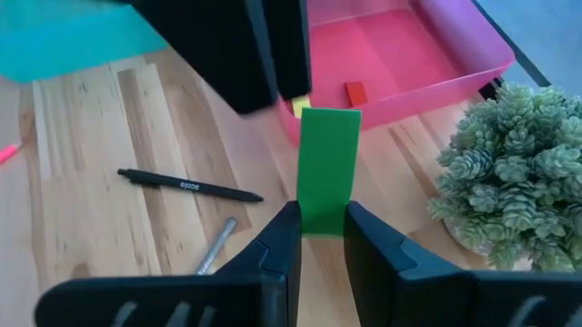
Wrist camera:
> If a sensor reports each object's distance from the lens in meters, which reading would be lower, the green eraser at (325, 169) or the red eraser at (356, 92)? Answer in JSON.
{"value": "the green eraser"}
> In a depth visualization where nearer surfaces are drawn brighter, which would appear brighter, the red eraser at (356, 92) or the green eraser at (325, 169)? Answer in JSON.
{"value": "the green eraser"}
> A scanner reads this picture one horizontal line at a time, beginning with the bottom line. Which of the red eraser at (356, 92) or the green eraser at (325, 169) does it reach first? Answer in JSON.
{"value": "the green eraser"}
